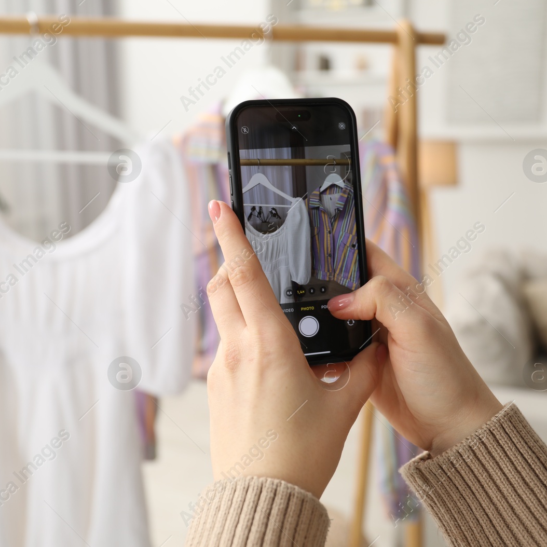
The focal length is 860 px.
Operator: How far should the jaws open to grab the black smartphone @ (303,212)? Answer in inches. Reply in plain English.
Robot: Approximately 2.6 in.
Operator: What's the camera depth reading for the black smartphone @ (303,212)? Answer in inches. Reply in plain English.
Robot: I'd say 18.7 in.
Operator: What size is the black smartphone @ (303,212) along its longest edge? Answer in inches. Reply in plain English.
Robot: I make the black smartphone @ (303,212) about 5.9 in.
